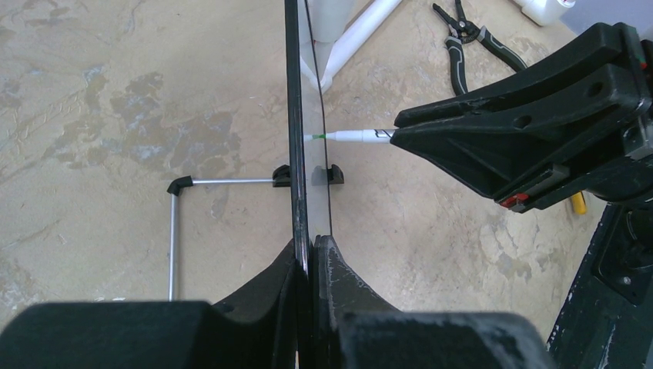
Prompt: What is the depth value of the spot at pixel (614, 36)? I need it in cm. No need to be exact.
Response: 16 centimeters

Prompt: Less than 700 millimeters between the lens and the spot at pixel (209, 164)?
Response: yes

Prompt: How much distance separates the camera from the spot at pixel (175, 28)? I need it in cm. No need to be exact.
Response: 37 centimeters

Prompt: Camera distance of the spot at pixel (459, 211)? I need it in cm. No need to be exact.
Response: 39 centimeters

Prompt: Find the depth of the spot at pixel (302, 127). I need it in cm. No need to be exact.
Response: 13 centimeters

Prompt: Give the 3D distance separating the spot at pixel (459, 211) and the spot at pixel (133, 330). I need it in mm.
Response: 394 millimeters

